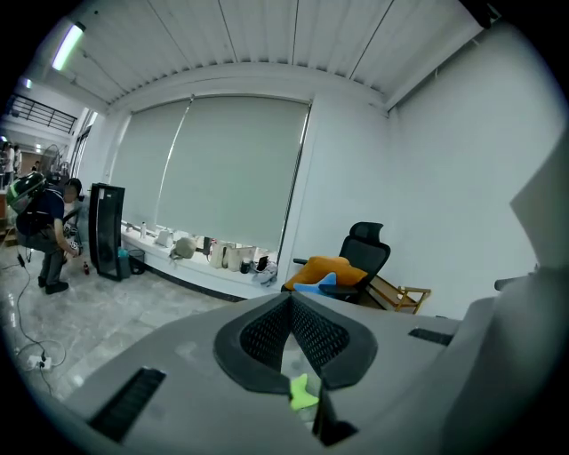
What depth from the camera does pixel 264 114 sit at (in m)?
1.327

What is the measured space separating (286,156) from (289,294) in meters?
1.547

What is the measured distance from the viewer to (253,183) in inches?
55.86

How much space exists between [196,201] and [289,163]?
3.803 feet

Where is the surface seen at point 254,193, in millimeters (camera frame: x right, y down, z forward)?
(-358, -374, 1431)

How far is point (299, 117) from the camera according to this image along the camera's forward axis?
52.95 inches

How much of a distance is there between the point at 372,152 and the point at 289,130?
0.957m

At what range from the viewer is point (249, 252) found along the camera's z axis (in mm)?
1421

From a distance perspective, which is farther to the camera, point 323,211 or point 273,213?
point 273,213

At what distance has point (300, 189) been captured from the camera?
48.51 inches

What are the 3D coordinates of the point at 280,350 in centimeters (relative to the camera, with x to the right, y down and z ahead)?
(-0.6, 9.9, 8.6)

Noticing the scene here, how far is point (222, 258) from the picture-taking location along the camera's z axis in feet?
4.151

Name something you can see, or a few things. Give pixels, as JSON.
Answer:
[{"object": "green star", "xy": [302, 392]}]

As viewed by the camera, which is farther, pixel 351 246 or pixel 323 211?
pixel 323 211

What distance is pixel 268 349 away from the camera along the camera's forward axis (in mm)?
72

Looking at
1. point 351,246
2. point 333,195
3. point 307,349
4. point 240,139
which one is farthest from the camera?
point 240,139

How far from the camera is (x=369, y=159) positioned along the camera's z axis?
3.983ft

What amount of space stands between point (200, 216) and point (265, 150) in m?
1.064
